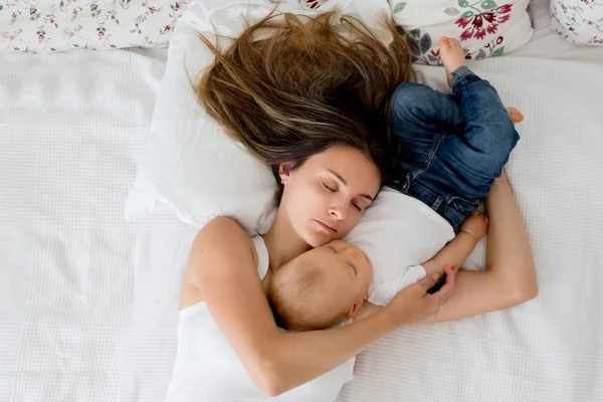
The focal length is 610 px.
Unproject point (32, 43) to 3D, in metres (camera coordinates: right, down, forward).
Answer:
(-0.83, -0.49, 1.88)

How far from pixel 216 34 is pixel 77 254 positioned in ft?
2.37

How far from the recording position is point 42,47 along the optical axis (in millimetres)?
1879

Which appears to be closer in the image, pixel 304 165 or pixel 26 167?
pixel 304 165

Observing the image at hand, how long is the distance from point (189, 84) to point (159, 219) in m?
0.38

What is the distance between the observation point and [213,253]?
4.68 ft

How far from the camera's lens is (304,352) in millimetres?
1337

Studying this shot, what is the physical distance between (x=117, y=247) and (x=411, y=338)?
0.84m

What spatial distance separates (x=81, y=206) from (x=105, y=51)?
0.49 meters

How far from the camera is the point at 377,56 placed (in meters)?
1.64

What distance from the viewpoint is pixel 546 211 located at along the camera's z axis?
160 centimetres

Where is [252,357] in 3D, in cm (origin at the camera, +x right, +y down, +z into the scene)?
(-11, 34, 134)

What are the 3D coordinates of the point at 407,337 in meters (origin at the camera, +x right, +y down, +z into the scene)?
(0.27, 0.35, 1.58)

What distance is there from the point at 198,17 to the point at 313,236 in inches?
27.6

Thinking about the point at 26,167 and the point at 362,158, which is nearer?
the point at 362,158

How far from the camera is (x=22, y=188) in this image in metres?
1.76

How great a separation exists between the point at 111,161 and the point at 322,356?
0.86 metres

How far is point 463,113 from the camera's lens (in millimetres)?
1577

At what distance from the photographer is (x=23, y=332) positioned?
167 cm

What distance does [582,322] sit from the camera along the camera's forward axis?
5.13 feet
